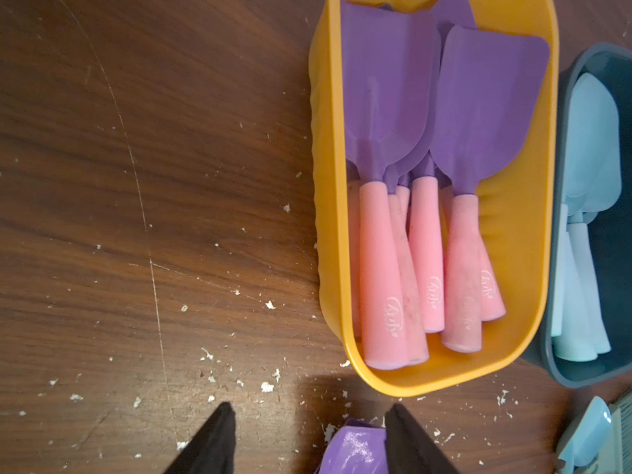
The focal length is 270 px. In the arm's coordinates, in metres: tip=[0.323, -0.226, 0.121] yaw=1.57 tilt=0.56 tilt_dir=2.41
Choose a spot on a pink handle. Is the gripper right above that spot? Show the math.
Pink handle: pixel (382, 323)
Where the gripper would land: (251, 314)
Error right in the picture ≈ 0.067 m
Error up in the picture ≈ 0.004 m
Picture right, in the arm's axes = (cos(yaw), sin(yaw)) = (cos(1.57), sin(1.57)) = (0.001, 1.000)
Picture up, in the arm's axes = (-sin(yaw), cos(yaw)) = (-1.000, 0.001)
Move = error right * picture right + error up * picture up = 0.067 * (0.001, 1.000) + 0.004 * (-1.000, 0.001) = (-0.004, 0.067) m
New position = tip + move = (0.323, -0.226) + (-0.004, 0.067) = (0.319, -0.159) m
Length of the move = sqrt((-0.004)^2 + 0.067^2) = 0.067 m
Lined up (within 0.02 m)? 0.067 >= 0.02, so no
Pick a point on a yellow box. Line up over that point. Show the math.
Yellow box: pixel (517, 193)
Where the gripper would land: (251, 314)
Error right in the picture ≈ 0.182 m
Error up in the picture ≈ 0.081 m
Picture right, in the arm's axes = (cos(yaw), sin(yaw)) = (cos(1.57), sin(1.57)) = (0.001, 1.000)
Picture up, in the arm's axes = (-sin(yaw), cos(yaw)) = (-1.000, 0.001)
Move = error right * picture right + error up * picture up = 0.182 * (0.001, 1.000) + 0.081 * (-1.000, 0.001) = (-0.081, 0.182) m
New position = tip + move = (0.323, -0.226) + (-0.081, 0.182) = (0.242, -0.044) m
Length of the move = sqrt((-0.081)^2 + 0.182^2) = 0.199 m
Lined up before moving (within 0.02 m)? 0.199 >= 0.02, so no
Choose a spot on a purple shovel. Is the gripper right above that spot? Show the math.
Purple shovel: pixel (388, 40)
Where the gripper would land: (251, 314)
Error right in the picture ≈ 0.083 m
Error up in the picture ≈ 0.171 m
Picture right, in the arm's axes = (cos(yaw), sin(yaw)) = (cos(1.57), sin(1.57)) = (0.001, 1.000)
Picture up, in the arm's axes = (-sin(yaw), cos(yaw)) = (-1.000, 0.001)
Move = error right * picture right + error up * picture up = 0.083 * (0.001, 1.000) + 0.171 * (-1.000, 0.001) = (-0.171, 0.083) m
New position = tip + move = (0.323, -0.226) + (-0.171, 0.083) = (0.152, -0.143) m
Length of the move = sqrt((-0.171)^2 + 0.083^2) = 0.190 m
Lined up (within 0.02 m)? 0.190 >= 0.02, so no
